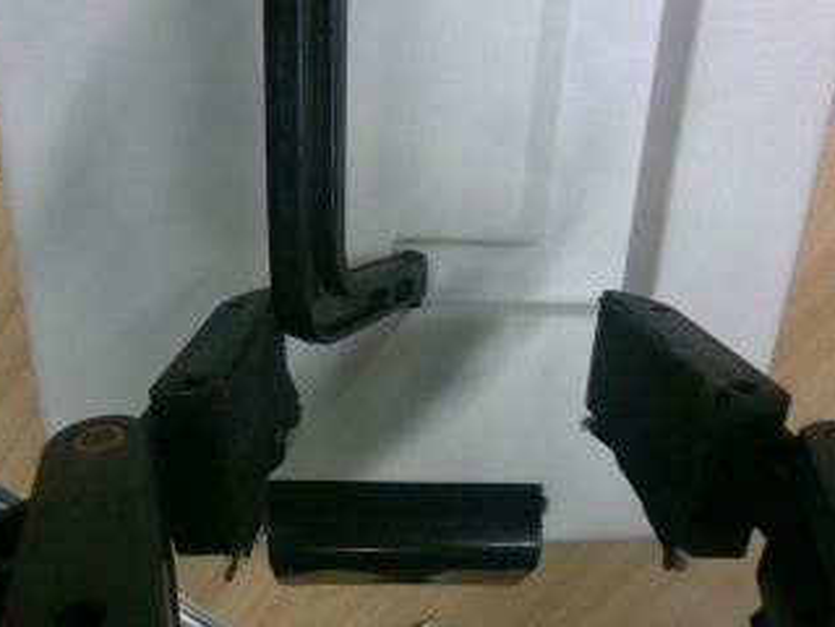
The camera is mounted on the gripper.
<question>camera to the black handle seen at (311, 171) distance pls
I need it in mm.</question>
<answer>Around 74 mm</answer>
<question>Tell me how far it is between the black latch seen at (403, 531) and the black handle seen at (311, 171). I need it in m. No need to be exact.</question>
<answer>Around 0.10 m</answer>
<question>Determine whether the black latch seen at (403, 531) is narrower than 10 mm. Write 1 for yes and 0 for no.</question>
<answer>0</answer>
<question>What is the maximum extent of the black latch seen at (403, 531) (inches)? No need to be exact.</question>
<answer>Around 3 in</answer>
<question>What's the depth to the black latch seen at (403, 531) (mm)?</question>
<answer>Around 138 mm</answer>
